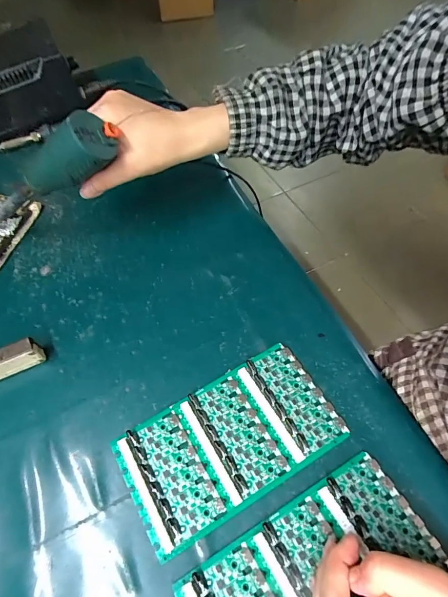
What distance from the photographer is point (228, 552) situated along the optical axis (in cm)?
25.0

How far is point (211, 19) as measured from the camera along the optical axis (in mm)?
2088

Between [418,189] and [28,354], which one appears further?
[418,189]

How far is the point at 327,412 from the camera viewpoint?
0.305 metres

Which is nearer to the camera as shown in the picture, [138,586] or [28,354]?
[138,586]

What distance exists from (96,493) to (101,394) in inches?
3.40

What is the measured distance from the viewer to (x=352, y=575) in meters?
0.205

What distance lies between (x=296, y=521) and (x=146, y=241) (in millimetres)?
331

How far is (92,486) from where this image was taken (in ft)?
0.914

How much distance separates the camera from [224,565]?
9.66 inches

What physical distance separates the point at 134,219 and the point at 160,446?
10.96 inches

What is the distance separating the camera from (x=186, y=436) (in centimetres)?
29.7

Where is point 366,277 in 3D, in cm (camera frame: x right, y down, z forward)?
(51.4, -7.1, 124.9)

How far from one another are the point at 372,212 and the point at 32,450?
139.4 cm

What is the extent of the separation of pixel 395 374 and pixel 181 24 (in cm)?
240.8

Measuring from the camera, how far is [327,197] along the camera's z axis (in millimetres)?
1326

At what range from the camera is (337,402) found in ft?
1.021

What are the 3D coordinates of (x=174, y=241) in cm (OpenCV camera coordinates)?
(-6.1, -6.7, 42.0)

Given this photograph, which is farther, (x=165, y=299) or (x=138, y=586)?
(x=165, y=299)

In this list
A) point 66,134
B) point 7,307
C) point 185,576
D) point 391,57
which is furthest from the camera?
point 7,307

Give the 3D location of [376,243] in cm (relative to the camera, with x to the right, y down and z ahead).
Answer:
(60.3, -21.1, 138.0)

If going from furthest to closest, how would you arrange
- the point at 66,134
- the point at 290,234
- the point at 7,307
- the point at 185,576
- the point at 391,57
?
1. the point at 290,234
2. the point at 7,307
3. the point at 391,57
4. the point at 66,134
5. the point at 185,576

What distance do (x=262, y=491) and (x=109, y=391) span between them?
168 mm
